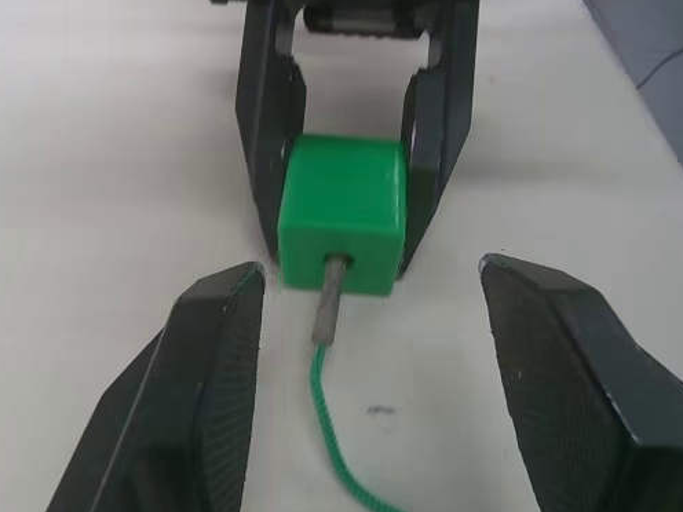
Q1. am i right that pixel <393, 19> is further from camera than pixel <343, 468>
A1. Yes.

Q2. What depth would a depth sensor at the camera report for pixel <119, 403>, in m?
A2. 0.065

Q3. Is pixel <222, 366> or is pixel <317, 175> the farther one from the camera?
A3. pixel <317, 175>

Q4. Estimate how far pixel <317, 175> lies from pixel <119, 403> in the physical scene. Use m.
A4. 0.078

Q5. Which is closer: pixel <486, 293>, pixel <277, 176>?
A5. pixel <486, 293>

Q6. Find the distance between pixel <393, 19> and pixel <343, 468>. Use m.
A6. 0.117

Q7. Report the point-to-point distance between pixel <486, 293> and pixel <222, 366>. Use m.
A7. 0.052

